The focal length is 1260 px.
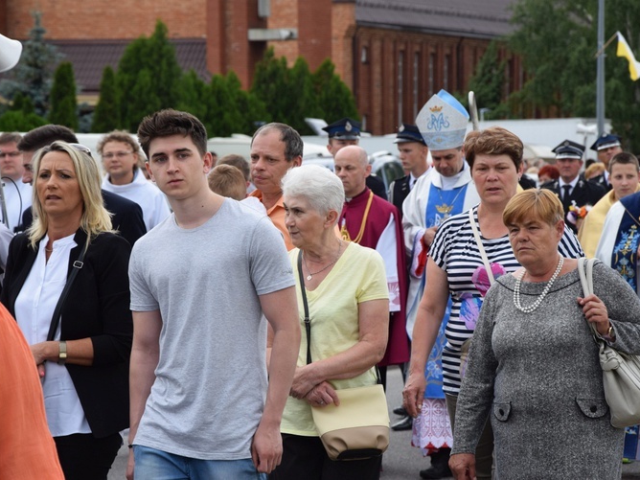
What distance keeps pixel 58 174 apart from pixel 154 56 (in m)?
40.2

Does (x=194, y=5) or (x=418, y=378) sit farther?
(x=194, y=5)

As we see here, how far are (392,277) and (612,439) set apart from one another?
3849mm

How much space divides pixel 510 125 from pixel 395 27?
33.5 metres

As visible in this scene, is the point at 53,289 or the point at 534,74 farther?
the point at 534,74

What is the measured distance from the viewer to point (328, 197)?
5.24 m

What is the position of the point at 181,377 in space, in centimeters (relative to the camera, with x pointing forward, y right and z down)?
(439, -48, 48)

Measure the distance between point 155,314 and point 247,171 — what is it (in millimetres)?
5118

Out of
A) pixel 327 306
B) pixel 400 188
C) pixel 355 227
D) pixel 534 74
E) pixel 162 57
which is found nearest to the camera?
pixel 327 306

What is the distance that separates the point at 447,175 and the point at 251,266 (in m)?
4.52

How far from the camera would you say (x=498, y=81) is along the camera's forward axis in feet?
257

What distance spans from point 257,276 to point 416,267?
4789 mm

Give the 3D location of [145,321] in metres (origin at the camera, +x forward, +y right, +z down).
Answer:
(4.63, -0.64, 0.30)

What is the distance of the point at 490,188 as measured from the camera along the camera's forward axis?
18.7 feet

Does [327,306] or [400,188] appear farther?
[400,188]

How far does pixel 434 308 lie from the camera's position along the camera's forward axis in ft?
19.0

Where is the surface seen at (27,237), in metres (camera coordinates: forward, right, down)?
(5.46, -1.26, -0.01)

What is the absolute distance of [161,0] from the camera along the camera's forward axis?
70.3m

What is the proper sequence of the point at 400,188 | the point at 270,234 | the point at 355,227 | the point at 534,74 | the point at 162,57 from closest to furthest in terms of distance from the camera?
the point at 270,234 < the point at 355,227 < the point at 400,188 < the point at 162,57 < the point at 534,74

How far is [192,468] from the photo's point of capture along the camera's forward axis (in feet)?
14.4

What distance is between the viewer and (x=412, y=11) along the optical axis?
79.1 metres

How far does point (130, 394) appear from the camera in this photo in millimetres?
4662

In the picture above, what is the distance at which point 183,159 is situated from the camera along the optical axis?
453 centimetres
